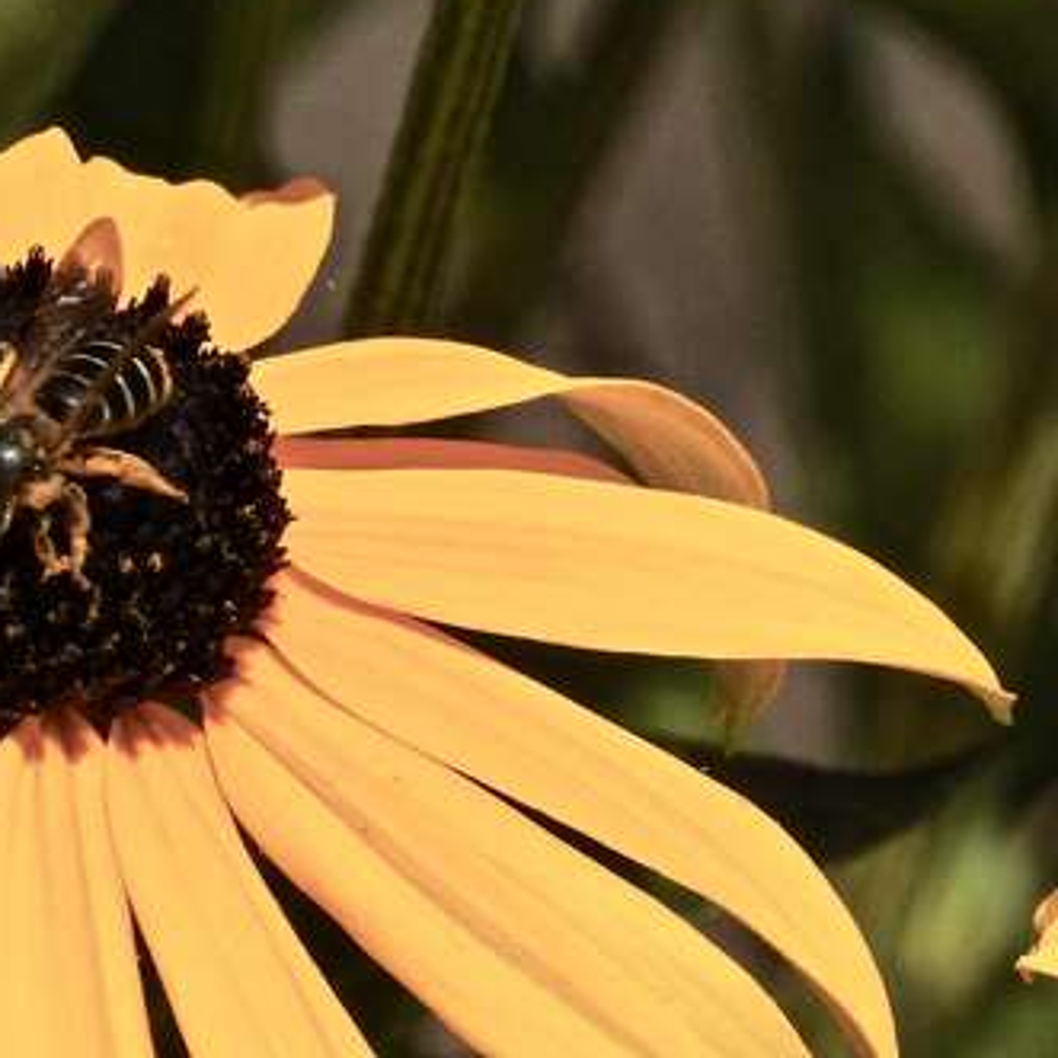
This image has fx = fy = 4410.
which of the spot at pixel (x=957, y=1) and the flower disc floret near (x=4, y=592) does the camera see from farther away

spot at pixel (x=957, y=1)

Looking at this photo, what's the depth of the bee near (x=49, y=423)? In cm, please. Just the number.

12.6

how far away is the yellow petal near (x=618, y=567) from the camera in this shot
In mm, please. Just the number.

130

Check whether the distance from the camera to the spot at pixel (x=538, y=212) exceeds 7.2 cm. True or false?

True

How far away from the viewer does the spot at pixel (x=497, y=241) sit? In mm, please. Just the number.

165

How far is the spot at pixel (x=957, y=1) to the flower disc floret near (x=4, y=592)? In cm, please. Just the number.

4.3

